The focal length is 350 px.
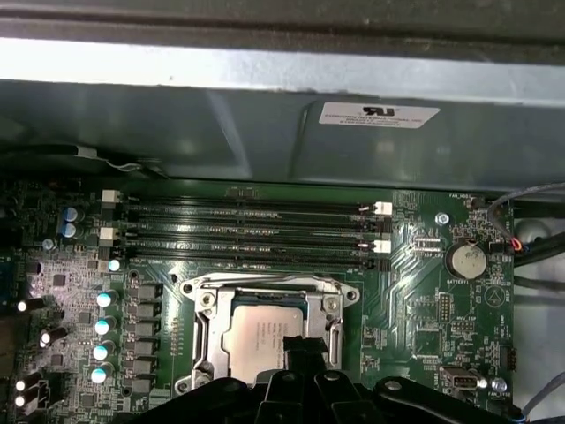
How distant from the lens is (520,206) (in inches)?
8.68

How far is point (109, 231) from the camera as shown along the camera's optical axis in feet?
0.601

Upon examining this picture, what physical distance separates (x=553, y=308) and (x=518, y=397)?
0.195 feet

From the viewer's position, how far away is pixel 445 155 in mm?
134

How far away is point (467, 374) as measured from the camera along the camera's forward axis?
0.190 meters

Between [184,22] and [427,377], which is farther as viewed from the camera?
[427,377]

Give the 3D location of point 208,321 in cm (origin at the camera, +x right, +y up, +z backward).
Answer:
(-4.1, -5.9, -19.6)

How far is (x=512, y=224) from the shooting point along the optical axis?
8.10 inches

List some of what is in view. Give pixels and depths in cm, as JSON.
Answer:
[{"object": "coin battery", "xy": [465, 260], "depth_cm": 19.8}, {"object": "cpu cover", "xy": [266, 286], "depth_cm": 19.9}]

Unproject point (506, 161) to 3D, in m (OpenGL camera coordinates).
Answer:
(0.090, 0.022, -0.139)

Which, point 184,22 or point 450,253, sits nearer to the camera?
point 184,22

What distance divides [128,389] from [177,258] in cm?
7.9

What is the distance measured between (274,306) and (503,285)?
0.445ft

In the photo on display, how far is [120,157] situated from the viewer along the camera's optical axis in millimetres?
178

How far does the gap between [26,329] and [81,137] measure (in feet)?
0.417

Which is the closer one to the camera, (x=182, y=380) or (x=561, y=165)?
(x=561, y=165)

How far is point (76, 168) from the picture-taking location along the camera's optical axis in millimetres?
189

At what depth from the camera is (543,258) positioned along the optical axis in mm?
213
